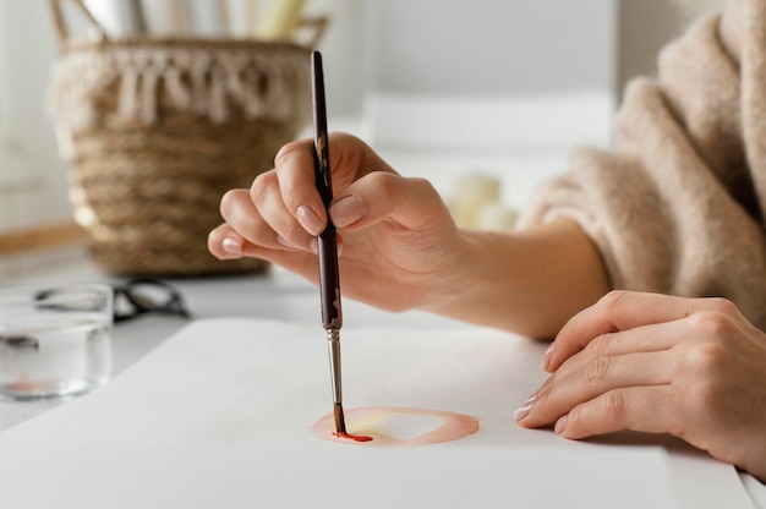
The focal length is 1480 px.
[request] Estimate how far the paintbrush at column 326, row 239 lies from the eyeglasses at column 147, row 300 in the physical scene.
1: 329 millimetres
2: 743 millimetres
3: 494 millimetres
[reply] 1
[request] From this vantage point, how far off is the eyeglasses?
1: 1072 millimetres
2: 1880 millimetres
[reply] 1
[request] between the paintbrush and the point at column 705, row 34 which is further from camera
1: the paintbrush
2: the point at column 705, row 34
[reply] 2
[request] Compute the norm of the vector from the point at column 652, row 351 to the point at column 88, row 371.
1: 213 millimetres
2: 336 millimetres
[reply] 2
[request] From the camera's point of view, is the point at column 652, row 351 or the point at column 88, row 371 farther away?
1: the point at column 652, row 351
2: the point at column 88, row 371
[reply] 2
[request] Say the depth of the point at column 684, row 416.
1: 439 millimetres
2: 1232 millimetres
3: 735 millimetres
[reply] 3
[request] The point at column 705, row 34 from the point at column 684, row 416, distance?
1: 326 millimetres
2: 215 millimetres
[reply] 1
